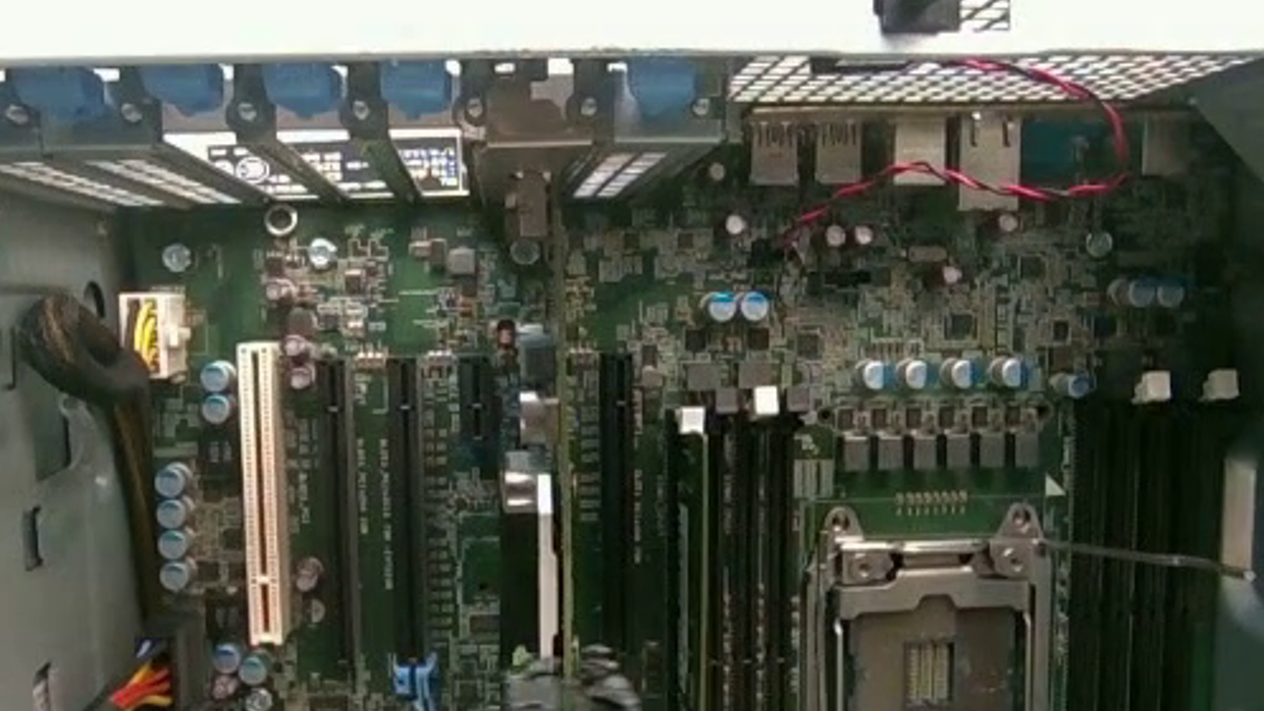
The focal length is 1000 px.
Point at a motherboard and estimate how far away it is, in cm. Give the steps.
Location: (777, 438)
Opposite edges: (152, 436), (1152, 502)
Span in the image = √((1152 − 152)² + (502 − 436)²) = 1002 px
Real span ≈ 29.9 cm
Depth = focal length × real span ÷ span in the image = 1000 × 29.9 ÷ 1002 = 29.8 cm
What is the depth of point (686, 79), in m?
0.168
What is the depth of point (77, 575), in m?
0.257
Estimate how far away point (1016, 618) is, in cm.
30.2
